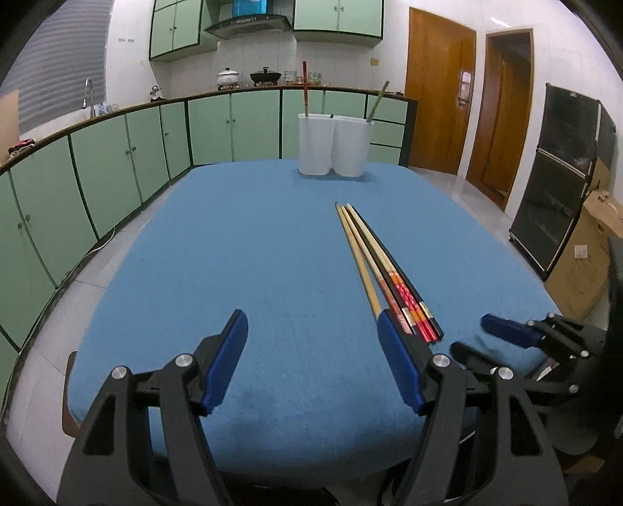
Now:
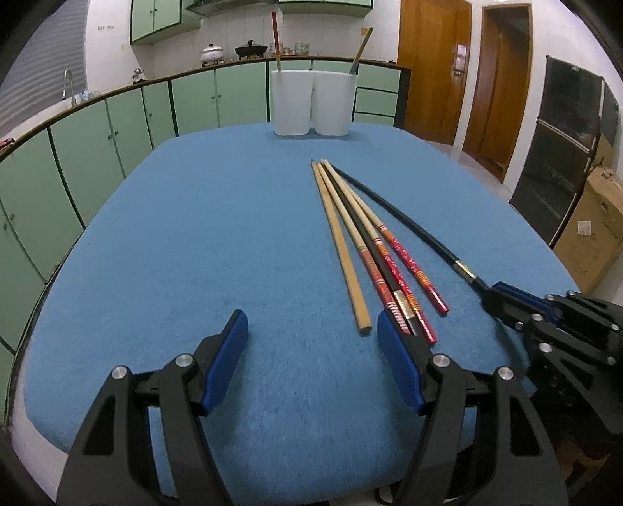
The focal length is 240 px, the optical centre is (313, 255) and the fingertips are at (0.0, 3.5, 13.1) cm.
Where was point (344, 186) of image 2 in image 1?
[366, 230]
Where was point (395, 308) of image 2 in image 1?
[402, 319]
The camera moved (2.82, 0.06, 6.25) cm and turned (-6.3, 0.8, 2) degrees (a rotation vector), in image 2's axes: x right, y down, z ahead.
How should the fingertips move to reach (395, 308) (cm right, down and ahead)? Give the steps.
Same point in image 1: (402, 319)
Lens distortion: too large to triangulate
Depth ≈ 13.2 cm
Right of the camera ≈ 4.8 cm
Down from the camera ≈ 3.1 cm
Offset = (right, down, depth) - fingertips = (4.8, 3.1, 13.2) - (0.0, 3.5, 13.1) = (4.8, -0.4, 0.1) cm
Between the fingers? maybe
